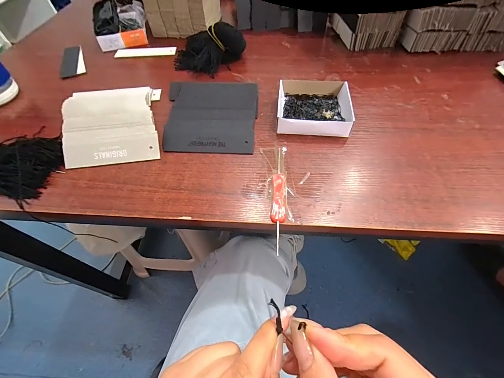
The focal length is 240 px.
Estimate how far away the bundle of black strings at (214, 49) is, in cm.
45.5
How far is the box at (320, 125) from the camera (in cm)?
36.7
